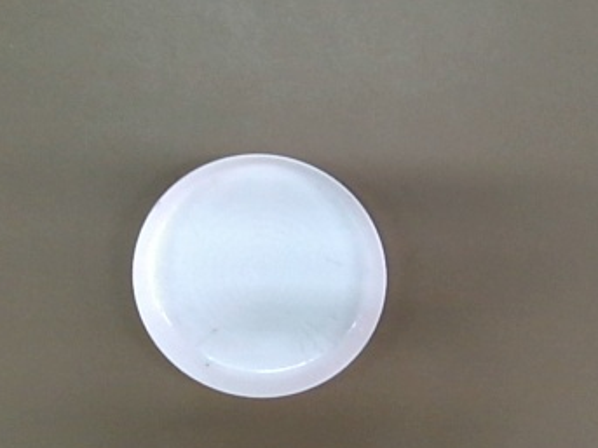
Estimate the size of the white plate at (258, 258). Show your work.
Real span ≈ 18.5 cm
Edges: (133, 276), (386, 276)
Span in the image = 386 - 133 = 253 px
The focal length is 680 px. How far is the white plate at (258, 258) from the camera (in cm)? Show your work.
Distance = focal length * real span / span in the image = 680 * 18.5 / 253 = 49.7 cm
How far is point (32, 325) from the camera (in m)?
0.513
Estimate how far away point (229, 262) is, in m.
0.502
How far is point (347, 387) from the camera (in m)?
0.535
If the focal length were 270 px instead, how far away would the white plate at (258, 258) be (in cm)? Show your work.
Distance = focal length * real span / span in the image = 270 * 18.5 / 253 = 19.7 cm
